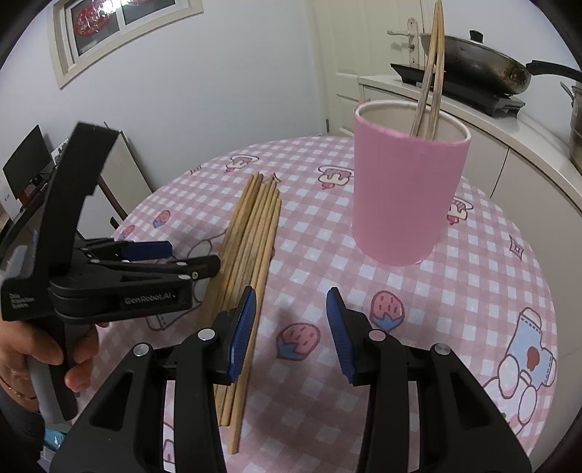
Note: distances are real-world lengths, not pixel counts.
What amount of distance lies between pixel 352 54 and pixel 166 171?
55.44 inches

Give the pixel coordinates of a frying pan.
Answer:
(483, 69)

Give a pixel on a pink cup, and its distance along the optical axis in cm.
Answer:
[403,193], 11.8 cm

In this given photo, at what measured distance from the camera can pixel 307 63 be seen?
1.219m

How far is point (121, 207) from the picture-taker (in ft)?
2.822

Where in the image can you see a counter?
(509,120)

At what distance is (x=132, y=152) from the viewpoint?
115.2 centimetres

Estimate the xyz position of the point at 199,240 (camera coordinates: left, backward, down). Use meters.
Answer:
(0.093, -0.222, 0.003)

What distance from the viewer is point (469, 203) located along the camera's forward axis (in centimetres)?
19.7

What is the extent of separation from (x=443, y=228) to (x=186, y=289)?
22.2cm

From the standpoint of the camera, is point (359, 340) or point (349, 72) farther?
point (349, 72)

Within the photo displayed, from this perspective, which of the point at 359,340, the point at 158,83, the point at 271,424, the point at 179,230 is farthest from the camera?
the point at 158,83

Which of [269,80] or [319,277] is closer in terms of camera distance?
[319,277]

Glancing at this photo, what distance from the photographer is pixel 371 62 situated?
842 mm

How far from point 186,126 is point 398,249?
4.938 feet

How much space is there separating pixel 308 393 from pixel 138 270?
12.7cm

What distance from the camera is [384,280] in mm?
162

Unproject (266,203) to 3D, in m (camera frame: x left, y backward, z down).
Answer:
(0.025, -0.239, -0.036)

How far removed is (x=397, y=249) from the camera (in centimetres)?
15.5

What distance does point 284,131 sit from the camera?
154.1cm
